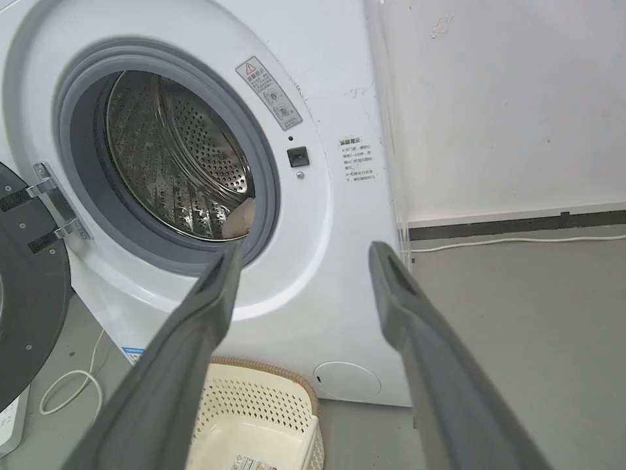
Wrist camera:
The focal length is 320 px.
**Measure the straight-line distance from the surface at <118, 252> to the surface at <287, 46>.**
44.4 centimeters

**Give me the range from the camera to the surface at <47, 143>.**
43.7 centimeters

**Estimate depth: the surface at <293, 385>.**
50.7 centimeters

